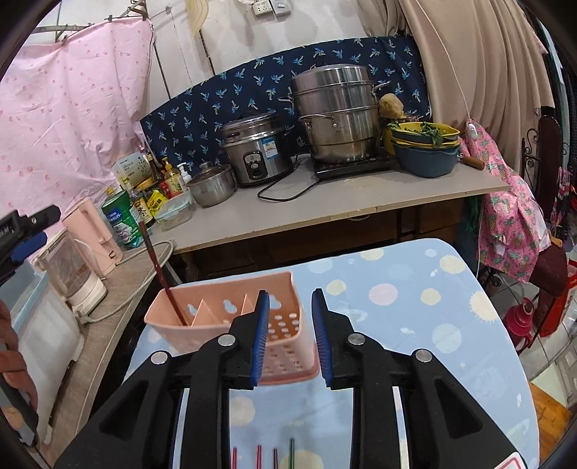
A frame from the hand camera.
- I'm trying to figure out if the spot at <260, 391> or the spot at <226, 336> is closer to the camera. Which? Answer in a sentence.
- The spot at <226, 336> sits closer.
- Quick one: the spot at <434, 107> or the spot at <299, 151>, which is farther out from the camera? Answer in a sentence.
- The spot at <299, 151> is the farther one.
- As seen in the photo, which lies farther from the camera: the spot at <428, 103> or the spot at <306, 359>? Tell me briefly.
- Probably the spot at <428, 103>.
- What distance is there between the spot at <306, 359> and the spot at <434, 107>? Tell me briefly.
- Approximately 1058 mm.
- Please report the distance between the lens and the spot at <294, 341>. Answer in a sentence.
- The spot at <294, 341> sits about 208 mm away.
- Not the pixel distance, the real one: how far is the spot at <260, 391> from the spot at <294, 341>? Tell me briefly.
- Looks like 126 mm.
- How far is it from the spot at <299, 151> over to the spot at <226, 336>? Answer in a sentence.
- It comes to 1081 mm.
